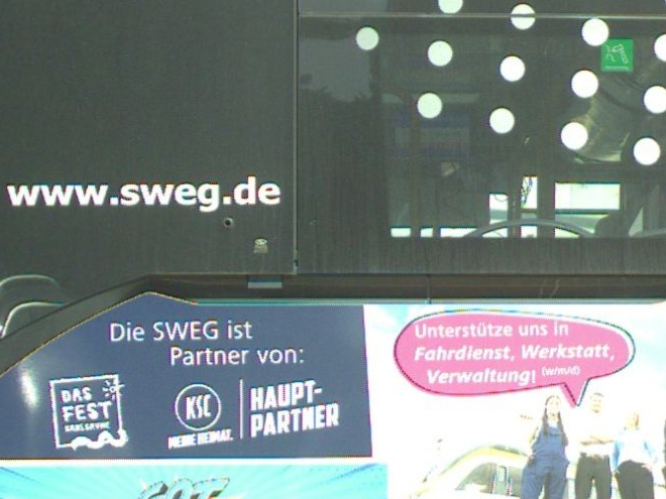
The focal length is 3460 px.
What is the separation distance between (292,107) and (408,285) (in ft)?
1.81

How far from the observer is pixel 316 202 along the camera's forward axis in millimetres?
9068

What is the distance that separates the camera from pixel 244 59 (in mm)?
9081

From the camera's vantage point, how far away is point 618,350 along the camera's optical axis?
906 cm

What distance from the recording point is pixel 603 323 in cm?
904

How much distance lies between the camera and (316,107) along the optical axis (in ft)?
29.7

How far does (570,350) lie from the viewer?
29.7ft

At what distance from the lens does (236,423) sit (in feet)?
29.8

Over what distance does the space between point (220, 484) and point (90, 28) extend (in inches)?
48.6

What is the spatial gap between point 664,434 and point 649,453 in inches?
2.8

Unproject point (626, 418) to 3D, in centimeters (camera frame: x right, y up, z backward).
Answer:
(77, -44, -900)

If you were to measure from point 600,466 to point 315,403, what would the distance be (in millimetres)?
766

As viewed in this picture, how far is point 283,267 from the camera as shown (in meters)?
9.03

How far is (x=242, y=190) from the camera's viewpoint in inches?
357

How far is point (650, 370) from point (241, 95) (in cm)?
128

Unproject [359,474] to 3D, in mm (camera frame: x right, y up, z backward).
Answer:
(71, -585, -9055)

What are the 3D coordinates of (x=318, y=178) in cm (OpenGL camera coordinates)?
(-4, 18, -902)

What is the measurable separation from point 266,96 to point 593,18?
88cm
